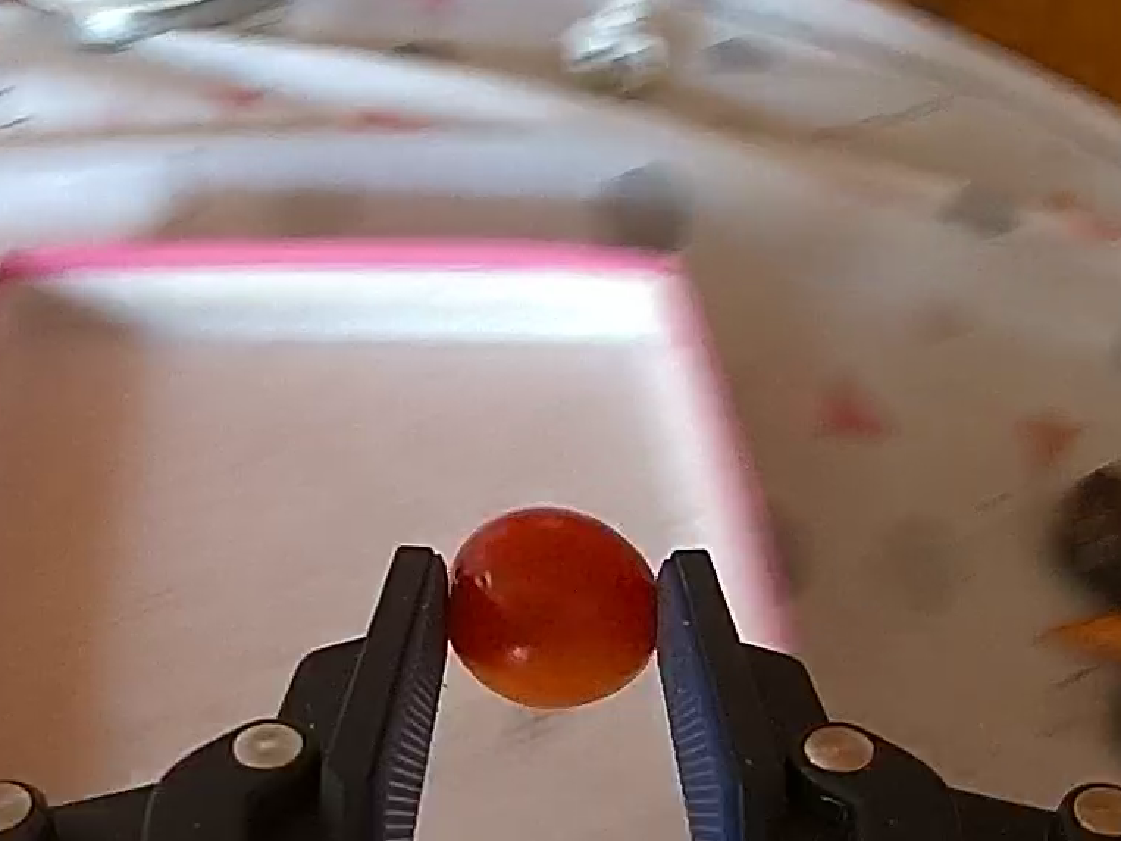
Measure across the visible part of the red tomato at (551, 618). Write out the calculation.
True size ≈ 2.7 cm
Edges: (551, 507), (551, 707)
Size in the image = 707 - 507 = 200 px
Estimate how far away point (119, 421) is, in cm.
21.8
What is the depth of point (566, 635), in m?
0.108
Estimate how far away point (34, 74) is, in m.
0.299
